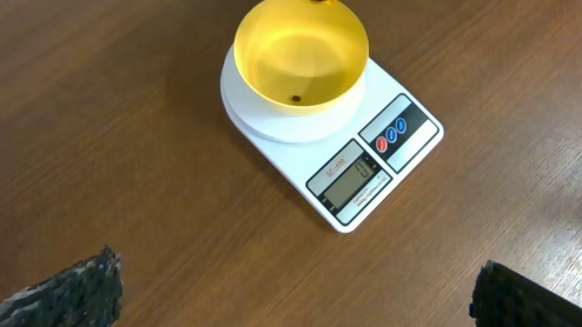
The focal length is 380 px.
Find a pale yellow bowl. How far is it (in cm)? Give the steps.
Location: (301, 39)
Endpoints: (257, 5), (345, 93)
Apparent span = √((345 − 257)² + (93 − 5)²) = 124 px
Actual span ≈ 11.7 cm
Distance = focal length × actual span ÷ apparent span = 380 × 11.7 ÷ 124 = 35.9 cm
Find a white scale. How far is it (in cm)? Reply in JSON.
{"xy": [345, 151], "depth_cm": 37.4}
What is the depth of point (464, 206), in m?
0.380
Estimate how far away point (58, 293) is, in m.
0.072
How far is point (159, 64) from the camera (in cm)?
43.1
